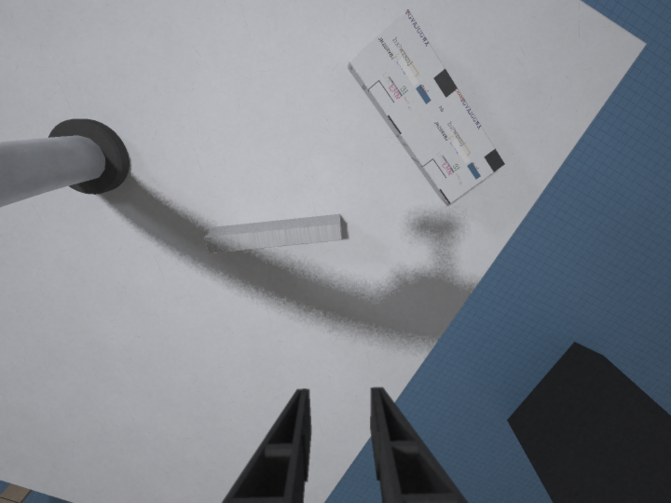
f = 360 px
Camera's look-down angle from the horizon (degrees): 70°
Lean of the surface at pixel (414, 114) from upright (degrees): 90°
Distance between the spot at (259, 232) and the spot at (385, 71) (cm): 23 centimeters
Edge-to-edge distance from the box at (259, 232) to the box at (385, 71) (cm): 12 centimeters
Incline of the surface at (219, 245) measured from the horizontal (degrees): 0°
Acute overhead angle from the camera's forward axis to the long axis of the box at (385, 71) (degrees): 40°
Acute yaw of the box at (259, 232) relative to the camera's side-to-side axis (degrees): 6°
